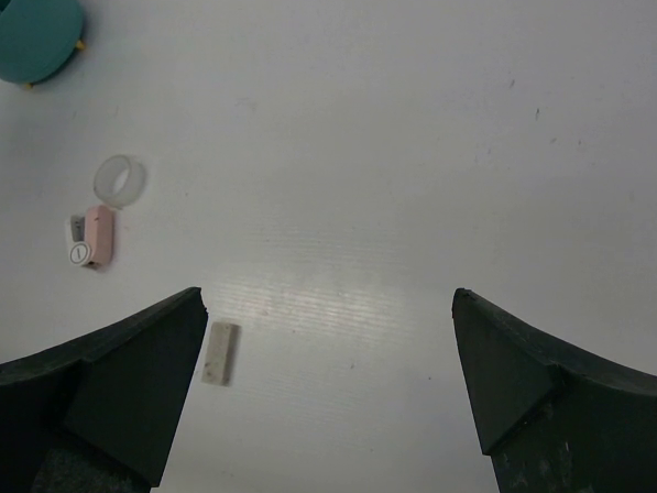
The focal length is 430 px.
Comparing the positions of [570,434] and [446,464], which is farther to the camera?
[446,464]

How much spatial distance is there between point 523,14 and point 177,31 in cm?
38.3

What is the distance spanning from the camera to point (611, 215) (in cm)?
32.0

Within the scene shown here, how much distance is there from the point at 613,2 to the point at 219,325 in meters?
0.447

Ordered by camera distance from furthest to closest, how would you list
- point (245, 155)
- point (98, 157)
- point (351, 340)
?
1. point (98, 157)
2. point (245, 155)
3. point (351, 340)

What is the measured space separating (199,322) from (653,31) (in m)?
0.424

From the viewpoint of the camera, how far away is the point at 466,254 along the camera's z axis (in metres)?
0.347

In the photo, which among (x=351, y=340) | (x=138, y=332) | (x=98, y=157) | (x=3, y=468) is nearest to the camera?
(x=3, y=468)

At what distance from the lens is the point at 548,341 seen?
3.74 inches

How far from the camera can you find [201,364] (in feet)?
1.299

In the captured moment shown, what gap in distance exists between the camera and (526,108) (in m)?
0.362

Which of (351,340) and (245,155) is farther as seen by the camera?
(245,155)

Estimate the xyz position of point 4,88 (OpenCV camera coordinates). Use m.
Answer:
(-0.433, -0.211, 0.587)

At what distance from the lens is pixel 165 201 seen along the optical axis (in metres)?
0.455

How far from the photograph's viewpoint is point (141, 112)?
49.9cm

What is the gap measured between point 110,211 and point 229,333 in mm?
202

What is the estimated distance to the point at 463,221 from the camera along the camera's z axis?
35.4 centimetres

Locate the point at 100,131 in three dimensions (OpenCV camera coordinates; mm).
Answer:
(-267, -135, 512)

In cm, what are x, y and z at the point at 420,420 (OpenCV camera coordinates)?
(7.1, 13.3, 32.7)

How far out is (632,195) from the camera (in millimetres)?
319

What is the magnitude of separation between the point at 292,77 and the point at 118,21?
0.908ft

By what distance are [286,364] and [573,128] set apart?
1.019ft

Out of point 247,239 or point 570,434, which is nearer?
point 570,434
